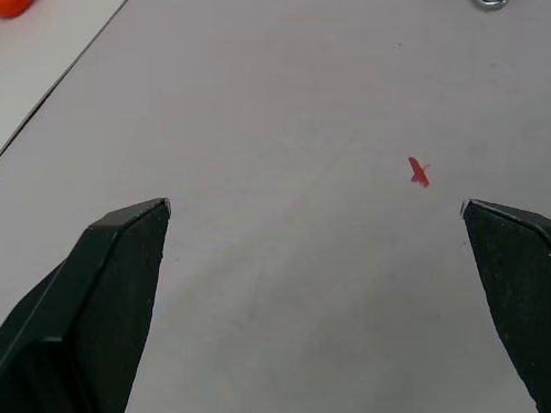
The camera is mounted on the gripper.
Operator: Where along the depth axis is pixel (403, 114), counting from the camera? Measure in metres. Roughly is fine. Answer in a sentence.
Robot: It's roughly 0.20 m from the lens.
Operator: What's the distance from my viewpoint to pixel (446, 13)? Measure in metres. Roughly is fine. Tell me briefly.
Robot: Depth: 0.22 m.
Operator: Estimate the camera's range to pixel (285, 409). Measure in metres. Roughly is fine. Answer in a sentence.
Robot: Its depth is about 0.15 m.
Operator: What's the spatial distance between pixel (271, 98) and pixel (446, 13)? Measure in metres. Roughly is fine. Answer in a sentence.
Robot: My estimate is 0.10 m.
